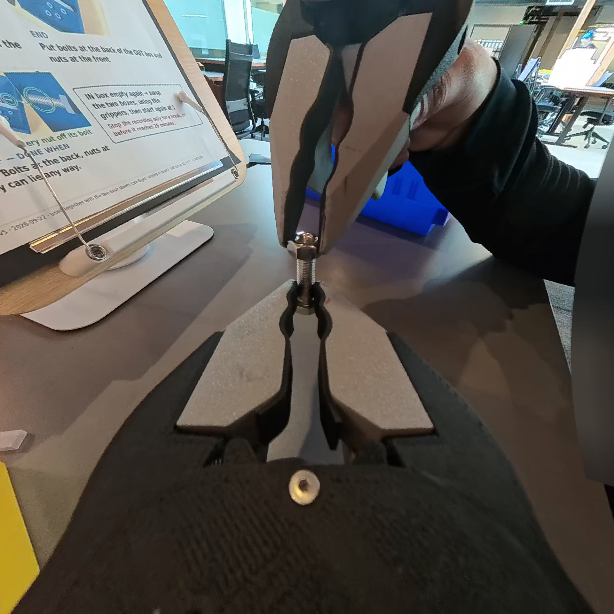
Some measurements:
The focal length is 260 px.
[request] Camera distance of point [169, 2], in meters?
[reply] 4.325 meters
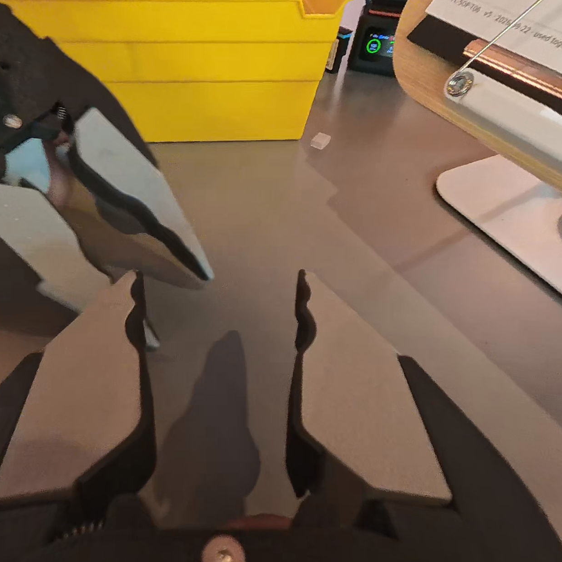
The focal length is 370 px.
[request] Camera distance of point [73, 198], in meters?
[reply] 0.251 meters
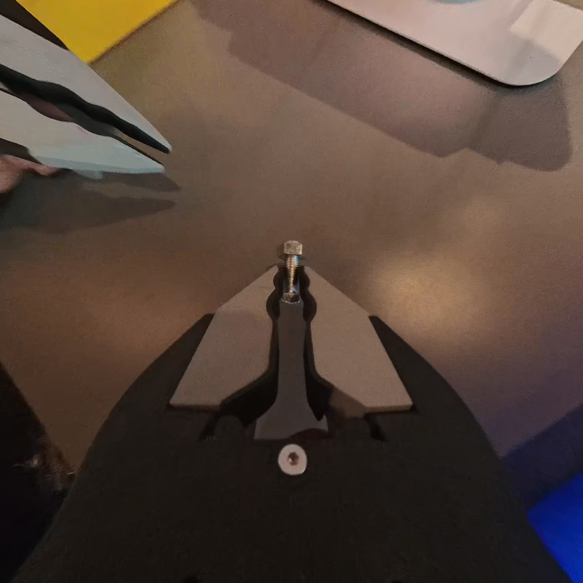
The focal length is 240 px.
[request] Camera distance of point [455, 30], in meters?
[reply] 0.190 meters
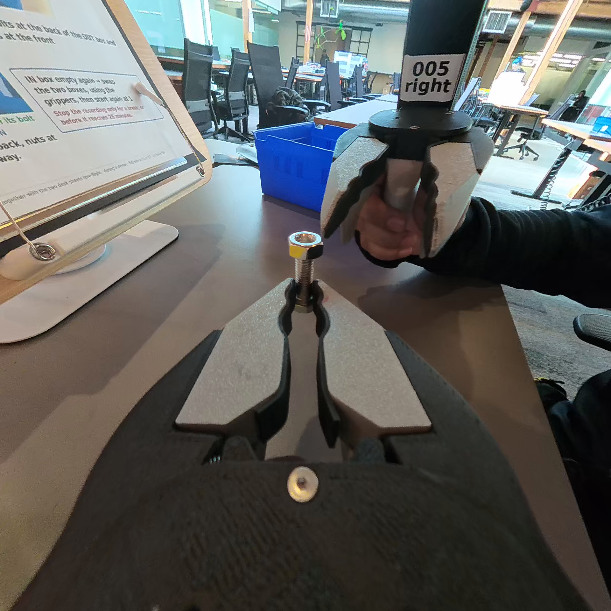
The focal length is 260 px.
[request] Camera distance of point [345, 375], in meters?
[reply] 0.077 meters
